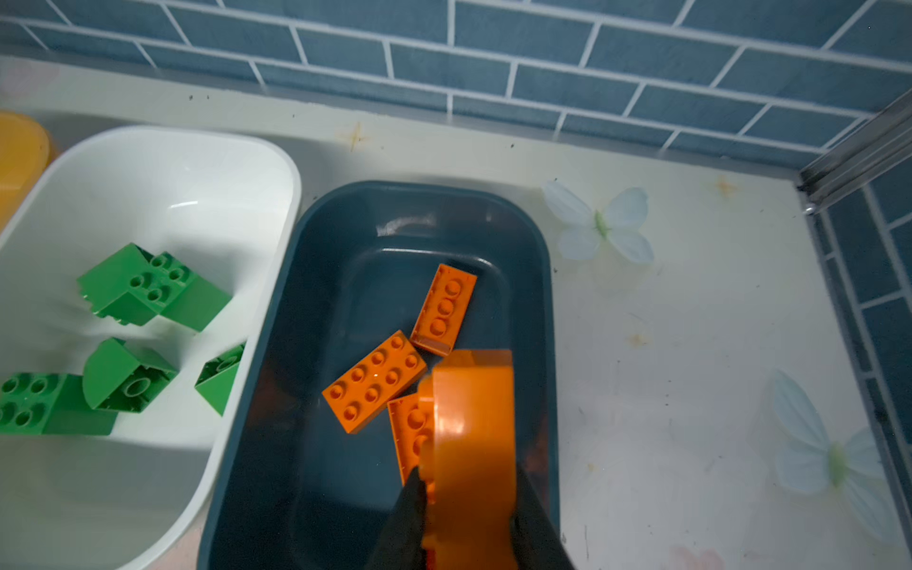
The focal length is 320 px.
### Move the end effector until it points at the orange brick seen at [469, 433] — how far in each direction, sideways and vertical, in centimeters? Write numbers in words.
zero centimetres right, three centimetres up

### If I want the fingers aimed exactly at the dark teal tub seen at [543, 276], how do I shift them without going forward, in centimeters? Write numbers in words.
five centimetres right, one centimetre up

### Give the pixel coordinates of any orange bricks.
[375, 383]

